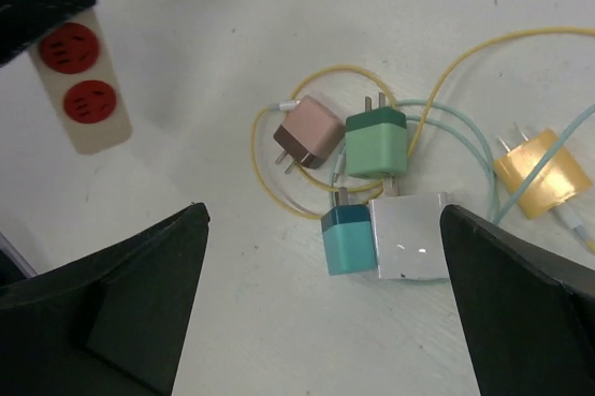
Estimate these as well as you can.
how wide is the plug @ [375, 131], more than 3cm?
Yes

